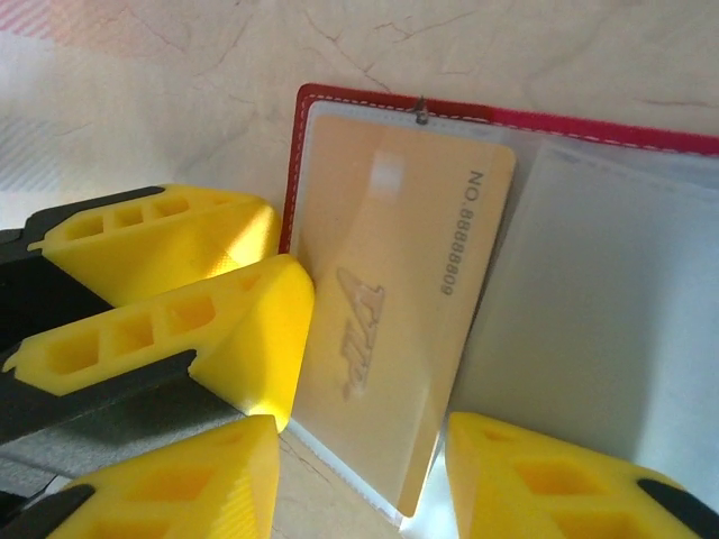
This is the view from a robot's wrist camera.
Could you check which is nearer to the camera, the surface at x=267, y=466 or the red card holder located at x=298, y=136?
The surface at x=267, y=466 is closest.
Camera-to-gold credit card located at x=392, y=280 range?
About 0.101 metres.
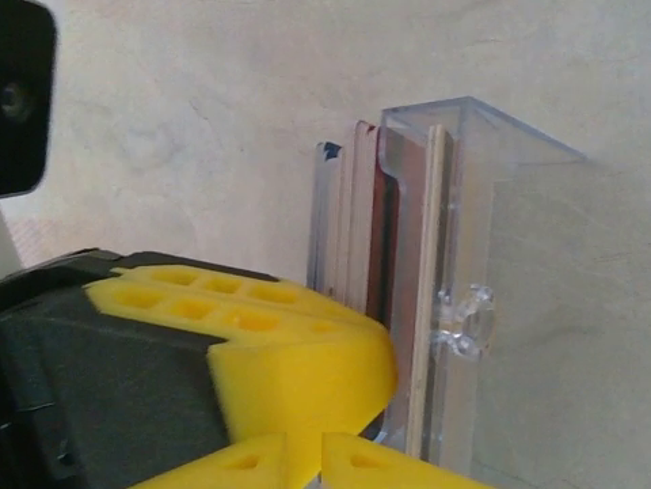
Could you check which is nearer to the camera, the surface at x=307, y=454 or the surface at x=375, y=78?
The surface at x=307, y=454 is closest.
Camera-to-surface at x=210, y=143 range?
About 0.324 metres.
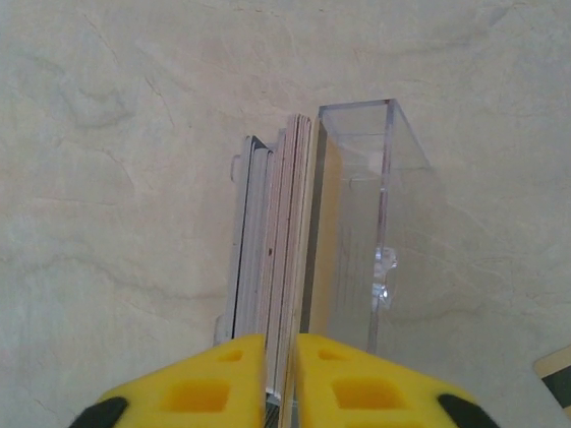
Could you check which is nearer to the camera, the surface at x=23, y=401 or the surface at x=556, y=231?
The surface at x=556, y=231 is closest.
Camera-to-surface at x=27, y=84 range?
About 0.355 metres.
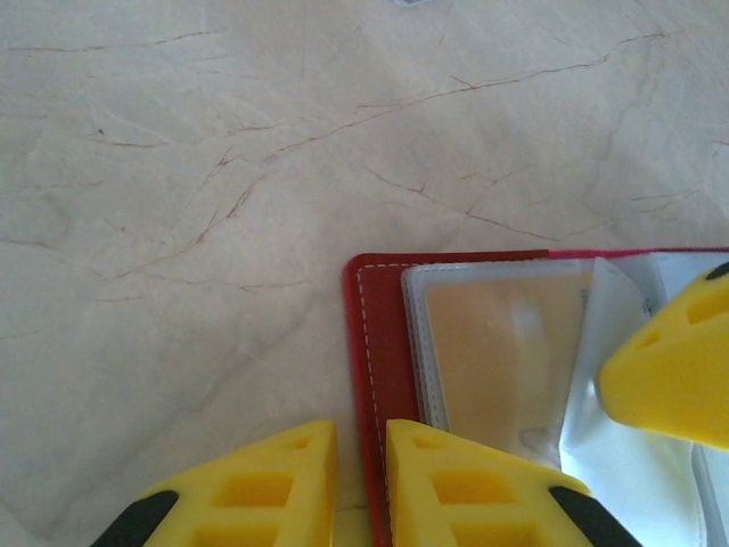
Could you check which is nearer to the camera, the surface at x=27, y=511 or the surface at x=490, y=411?
The surface at x=27, y=511 is closest.
Camera-to-gold credit card located at x=502, y=353 range?
About 0.109 metres.
